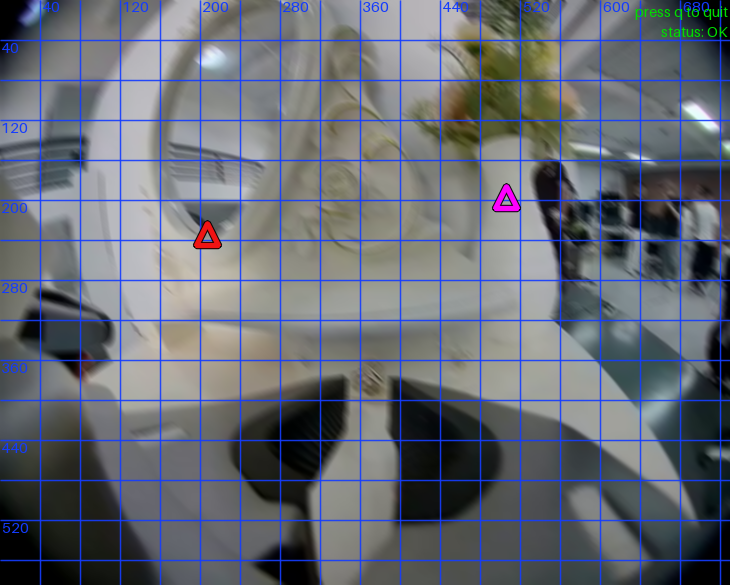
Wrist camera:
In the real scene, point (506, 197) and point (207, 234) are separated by 0.503m, point to point.
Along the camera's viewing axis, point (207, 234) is 0.321m out.
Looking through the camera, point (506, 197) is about 0.145m away.
